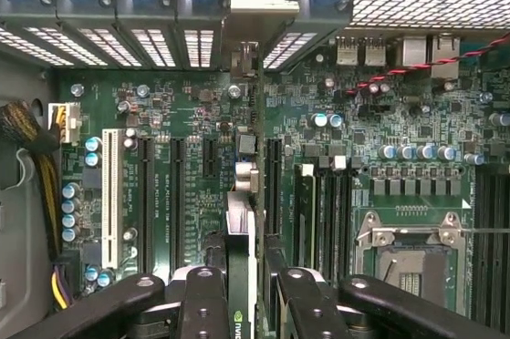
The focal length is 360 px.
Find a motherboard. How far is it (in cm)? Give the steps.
Pixel: (371, 169)
Edges: (62, 171), (489, 183)
Apparent span = sqrt((489 - 62)**2 + (183 - 171)**2) = 427 px
Actual span ~ 28.2 cm
Depth = focal length * actual span / apparent span = 360 * 28.2 / 427 = 23.8 cm
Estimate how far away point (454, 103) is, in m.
0.239
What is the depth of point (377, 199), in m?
0.238
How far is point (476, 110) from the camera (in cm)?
24.0
